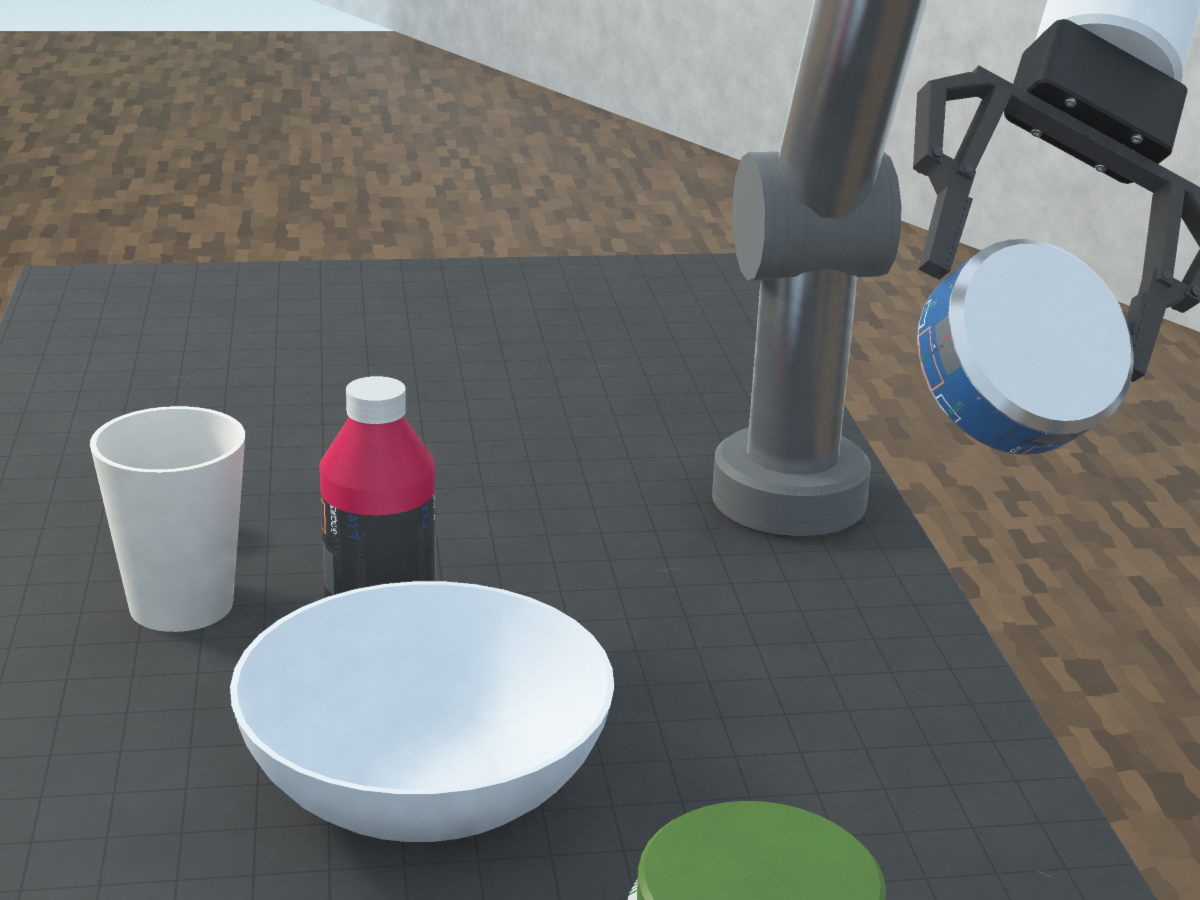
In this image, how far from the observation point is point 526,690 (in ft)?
2.914

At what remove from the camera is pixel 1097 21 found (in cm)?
77.9

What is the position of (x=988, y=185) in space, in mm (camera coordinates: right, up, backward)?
(772, 526, -3568)

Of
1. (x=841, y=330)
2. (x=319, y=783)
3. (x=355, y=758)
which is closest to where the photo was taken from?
(x=319, y=783)

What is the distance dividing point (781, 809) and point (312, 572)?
1.511 feet

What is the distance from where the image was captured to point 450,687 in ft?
2.955

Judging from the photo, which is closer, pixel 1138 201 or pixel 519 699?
pixel 519 699

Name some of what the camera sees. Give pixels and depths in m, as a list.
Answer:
- bottle (377, 494): 0.909 m
- cup (173, 511): 0.925 m

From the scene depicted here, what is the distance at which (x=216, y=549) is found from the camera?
95.2cm

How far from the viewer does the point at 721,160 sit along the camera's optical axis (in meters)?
4.120

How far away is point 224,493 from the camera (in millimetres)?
939

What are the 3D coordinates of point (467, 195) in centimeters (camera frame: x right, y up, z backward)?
(-28.3, 54.3, -382.9)

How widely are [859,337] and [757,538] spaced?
2151 millimetres

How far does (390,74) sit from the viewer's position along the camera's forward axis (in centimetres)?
471.2

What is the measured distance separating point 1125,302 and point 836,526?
97.15 inches

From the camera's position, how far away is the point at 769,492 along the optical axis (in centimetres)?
106.9

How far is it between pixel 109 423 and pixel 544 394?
375mm

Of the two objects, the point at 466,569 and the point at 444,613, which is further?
the point at 466,569
